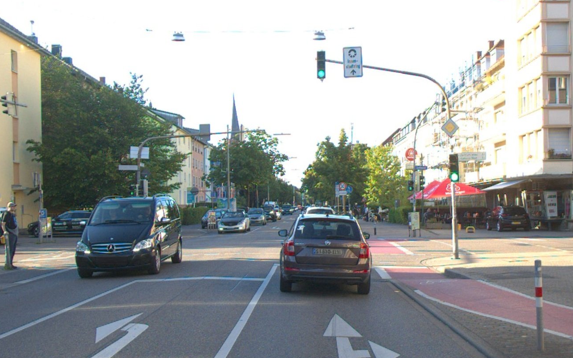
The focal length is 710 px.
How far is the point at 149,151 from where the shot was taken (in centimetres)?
4036

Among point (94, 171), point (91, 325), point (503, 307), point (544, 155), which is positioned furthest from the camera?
point (94, 171)

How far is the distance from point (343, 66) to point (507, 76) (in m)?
26.4

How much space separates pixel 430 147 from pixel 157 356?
69839 millimetres

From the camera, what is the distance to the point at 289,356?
738cm

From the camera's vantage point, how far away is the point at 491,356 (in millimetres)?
7401

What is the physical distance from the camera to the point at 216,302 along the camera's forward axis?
1185 centimetres

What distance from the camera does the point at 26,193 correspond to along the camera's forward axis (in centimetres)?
4805

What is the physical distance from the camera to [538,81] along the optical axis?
3995 cm

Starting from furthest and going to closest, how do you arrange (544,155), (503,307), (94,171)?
(94,171) > (544,155) > (503,307)

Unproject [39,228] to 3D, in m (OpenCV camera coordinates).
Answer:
(-14.13, 2.72, 41.87)

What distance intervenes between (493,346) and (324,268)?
189 inches

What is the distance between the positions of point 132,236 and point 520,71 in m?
31.7

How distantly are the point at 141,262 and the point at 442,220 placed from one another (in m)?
32.1

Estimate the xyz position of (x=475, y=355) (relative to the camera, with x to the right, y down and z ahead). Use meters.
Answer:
(2.02, 1.80, 7.45)

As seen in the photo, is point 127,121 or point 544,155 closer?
point 544,155

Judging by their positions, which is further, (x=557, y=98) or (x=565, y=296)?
(x=557, y=98)

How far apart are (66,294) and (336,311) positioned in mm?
5689

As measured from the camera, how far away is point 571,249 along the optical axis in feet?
78.8

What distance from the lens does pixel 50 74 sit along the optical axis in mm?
55862

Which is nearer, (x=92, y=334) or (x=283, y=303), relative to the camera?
(x=92, y=334)

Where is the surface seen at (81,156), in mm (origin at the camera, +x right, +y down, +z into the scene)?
(-12519, -1281, 44805)

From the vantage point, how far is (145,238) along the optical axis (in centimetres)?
1735
